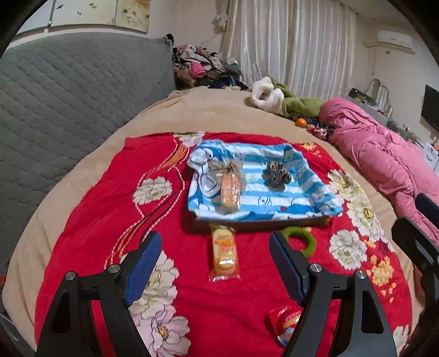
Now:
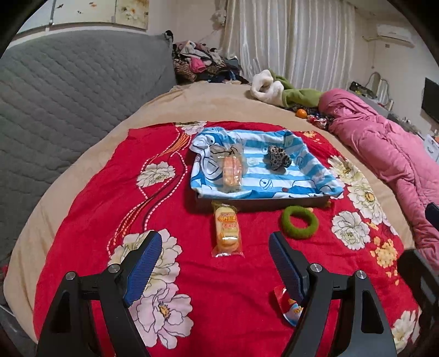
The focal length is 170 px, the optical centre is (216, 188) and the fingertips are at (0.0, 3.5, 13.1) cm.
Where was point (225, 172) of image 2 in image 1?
[223, 191]
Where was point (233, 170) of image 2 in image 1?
[231, 190]
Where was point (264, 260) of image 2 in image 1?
[261, 283]
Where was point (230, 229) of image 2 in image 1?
[228, 253]
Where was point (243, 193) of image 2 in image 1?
[241, 215]
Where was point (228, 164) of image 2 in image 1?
[226, 184]
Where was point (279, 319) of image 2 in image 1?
[273, 340]
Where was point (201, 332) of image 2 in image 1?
[199, 352]
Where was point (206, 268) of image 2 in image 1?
[203, 292]
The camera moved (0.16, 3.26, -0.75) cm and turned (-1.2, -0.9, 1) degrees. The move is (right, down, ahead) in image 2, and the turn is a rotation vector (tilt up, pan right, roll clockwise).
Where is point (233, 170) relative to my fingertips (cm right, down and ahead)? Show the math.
Match in image 1: (231, 190)
Lens distortion: small
Corrected for the turn = (231, 190) rotated by (1.2, 0.9, -1) degrees = (234, 186)
Parallax in y = 186 - 170 = 16 px
Pixels from centre = 186 - 188 = -2 px
Depth = (focal length * move down - pixels from centre * move ahead) / parallax = (170 * 3.26 - (-2) * (-0.75)) / 16 = (554.2 - 1.5) / 16 = 552.7 / 16 = 34.5 cm
Right of the camera: about 3.4 cm
Down from the camera: about -3.5 cm
Offset = (right, down, depth) - fingertips = (3.4, -3.5, 34.5) - (0.0, 3.5, 13.1) = (3.4, -7.0, 21.4) cm
Between the fingers? no
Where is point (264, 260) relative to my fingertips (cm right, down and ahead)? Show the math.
Match in image 1: (261, 283)
Lens distortion: too large to triangulate
Depth by eye: about 24.8 cm
Right of the camera: about 7.6 cm
Down from the camera: about 11.6 cm
Offset = (right, down, depth) - fingertips = (7.6, 11.6, 24.8) - (0.0, 3.5, 13.1) = (7.6, 8.1, 11.7) cm
Between the fingers? no
